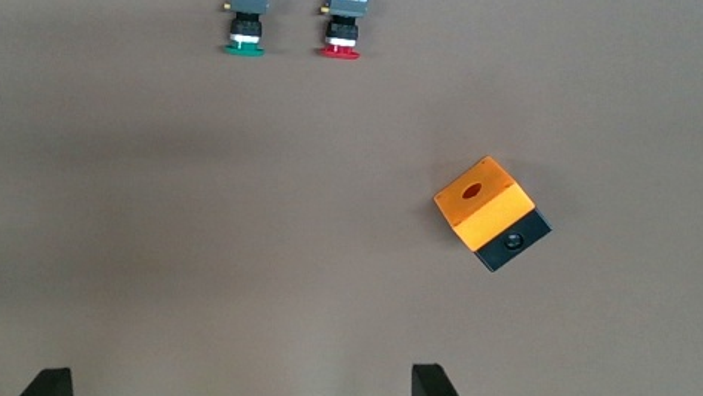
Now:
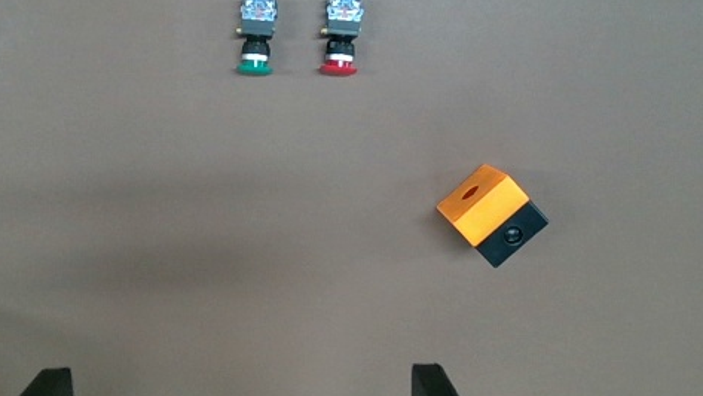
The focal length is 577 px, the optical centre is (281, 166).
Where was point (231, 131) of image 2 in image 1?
[216, 114]
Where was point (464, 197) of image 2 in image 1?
[465, 195]
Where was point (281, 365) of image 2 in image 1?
[265, 344]
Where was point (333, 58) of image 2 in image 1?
[334, 43]
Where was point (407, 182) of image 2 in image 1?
[405, 172]
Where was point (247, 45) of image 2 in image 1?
[236, 23]
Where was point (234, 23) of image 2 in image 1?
out of view
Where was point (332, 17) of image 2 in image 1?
out of view
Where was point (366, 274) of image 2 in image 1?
[355, 262]
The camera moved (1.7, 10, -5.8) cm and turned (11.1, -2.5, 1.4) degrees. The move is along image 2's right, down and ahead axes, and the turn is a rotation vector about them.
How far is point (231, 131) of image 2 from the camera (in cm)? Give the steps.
Match in image 1: (216, 114)
Lens distortion: small
Corrected for the turn = (216, 114) rotated by (-11.1, 2.5, -1.4) degrees = (242, 227)
Disparity in y = 227 − 131 = 96 px
Pixels from centre = 227 − 166 = 61 px
Depth = (focal length × move down − pixels from centre × move ahead) ÷ disparity = (577 × 10 − 61 × (-5.8)) ÷ 96 = (5770 − (-353.8)) ÷ 96 = 6123.8 ÷ 96 = 63.8 cm
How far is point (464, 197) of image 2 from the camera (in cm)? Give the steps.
Match in image 1: (465, 195)
Lens distortion: small
Corrected for the turn = (465, 195) rotated by (-11.1, 2.5, -1.4) degrees = (501, 306)
Disparity in y = 306 − 197 = 109 px
Pixels from centre = 306 − 166 = 140 px
Depth = (focal length × move down − pixels from centre × move ahead) ÷ disparity = (577 × 10 − 140 × (-5.8)) ÷ 109 = (5770 − (-812)) ÷ 109 = 6582 ÷ 109 = 60.4 cm
